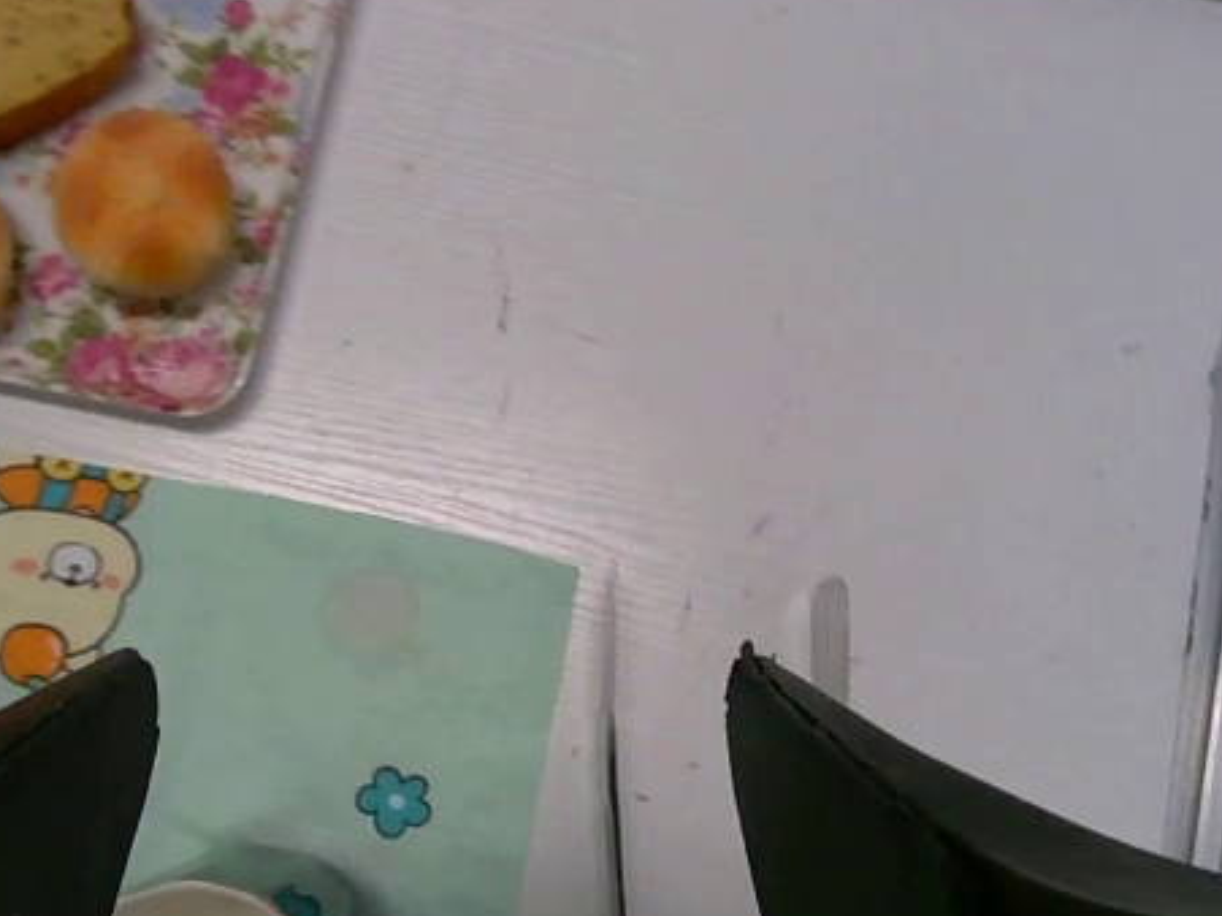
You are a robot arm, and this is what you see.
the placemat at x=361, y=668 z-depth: 39 cm
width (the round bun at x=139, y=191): 6 cm
